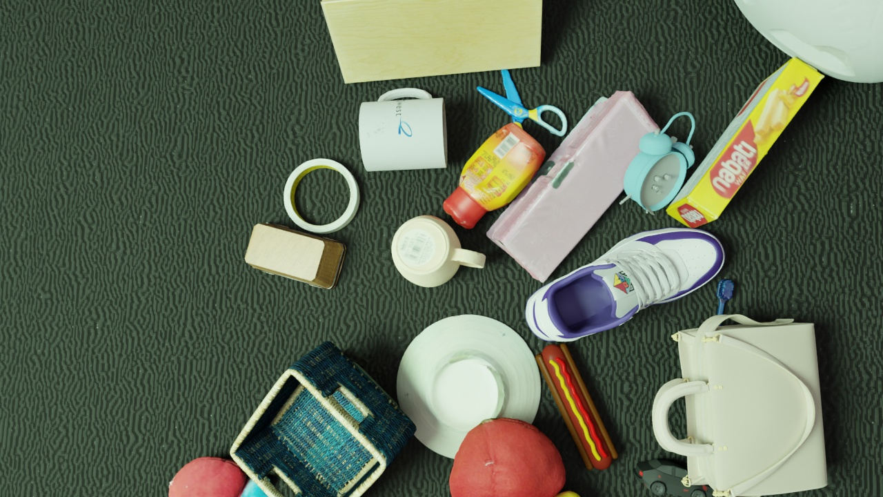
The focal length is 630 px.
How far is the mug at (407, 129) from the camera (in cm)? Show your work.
Edges: (358, 129), (446, 130)
Physical size ≈ 10.8 cm
Size in pixels = sqrt((446 - 358)^2 + (130 - 129)^2) = 88 px
Depth = focal length * physical size / size in pixels = 630 * 10.8 / 88 = 77.3 cm
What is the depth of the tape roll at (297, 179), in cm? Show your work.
Edges: (283, 196), (360, 196)
Physical size ≈ 9.7 cm
Size in pixels = 360 - 283 = 77 px
Depth = focal length * physical size / size in pixels = 630 * 9.7 / 77 = 79.4 cm
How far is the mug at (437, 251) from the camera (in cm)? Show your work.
Edges: (391, 256), (485, 256)
Physical size ≈ 11.0 cm
Size in pixels = 485 - 391 = 94 px
Depth = focal length * physical size / size in pixels = 630 * 11.0 / 94 = 73.7 cm
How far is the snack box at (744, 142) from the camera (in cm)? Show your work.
Edges: (805, 63), (684, 224)
Physical size ≈ 23.3 cm
Size in pixels = sqrt((805 - 684)^2 + (224 - 63)^2) = 201 px
Depth = focal length * physical size / size in pixels = 630 * 23.3 / 201 = 73.0 cm
